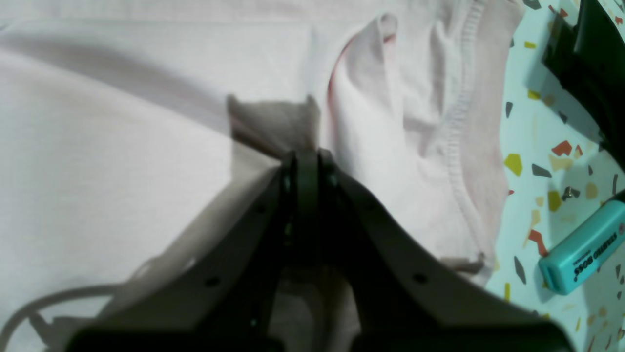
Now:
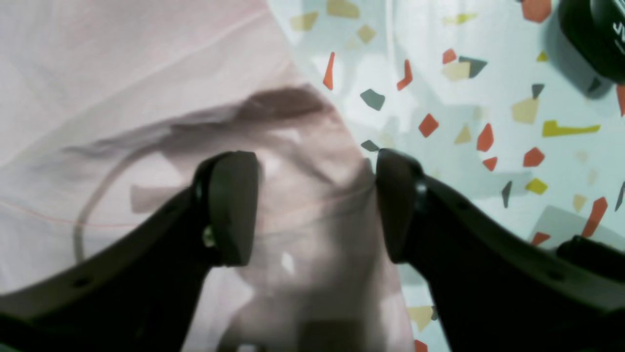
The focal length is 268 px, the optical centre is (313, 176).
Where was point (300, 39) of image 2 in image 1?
out of view
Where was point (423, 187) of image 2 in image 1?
on the gripper
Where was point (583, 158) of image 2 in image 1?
out of view
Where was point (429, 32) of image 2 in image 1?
out of view
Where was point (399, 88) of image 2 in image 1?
out of view
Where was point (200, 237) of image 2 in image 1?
on the gripper
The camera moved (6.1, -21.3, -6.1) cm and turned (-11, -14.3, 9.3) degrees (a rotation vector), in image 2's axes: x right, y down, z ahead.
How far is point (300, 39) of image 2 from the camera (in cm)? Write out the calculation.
In image 1: out of view, so can't triangulate
Depth by eye ≈ 9.6 cm
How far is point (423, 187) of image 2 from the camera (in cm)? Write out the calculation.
In image 1: it moves with the camera, so can't triangulate
Depth by eye ≈ 7.8 cm
